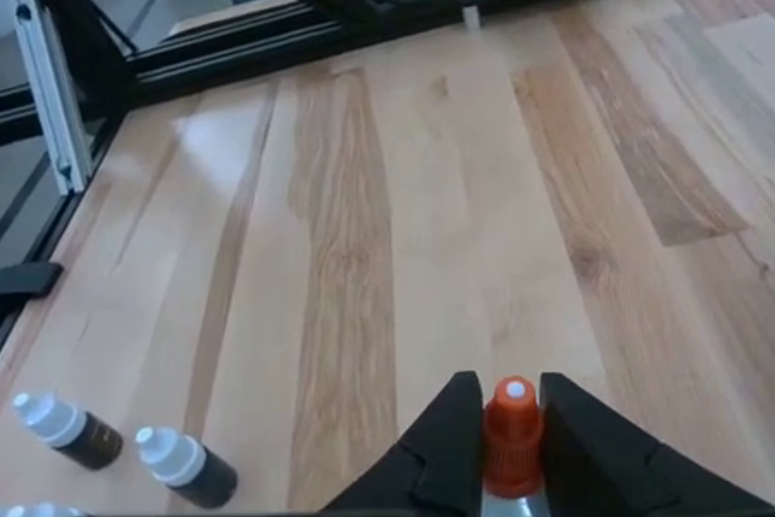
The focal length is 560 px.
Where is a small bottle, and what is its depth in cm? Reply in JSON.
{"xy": [183, 464], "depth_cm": 20.2}
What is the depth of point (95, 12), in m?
0.446
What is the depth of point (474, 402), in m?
0.090
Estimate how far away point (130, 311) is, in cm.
31.3
